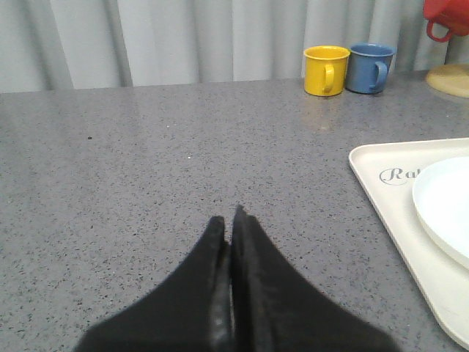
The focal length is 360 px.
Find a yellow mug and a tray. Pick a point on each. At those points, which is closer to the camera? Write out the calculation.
Yellow mug: at (326, 60), depth ≈ 58.3 cm
Tray: at (386, 169), depth ≈ 42.3 cm
Comparison: 42.3 < 58.3
Closer: tray
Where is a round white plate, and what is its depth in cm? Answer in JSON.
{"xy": [440, 191], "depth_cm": 37.4}
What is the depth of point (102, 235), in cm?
35.3
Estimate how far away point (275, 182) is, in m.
0.41
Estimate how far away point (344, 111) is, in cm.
57.2
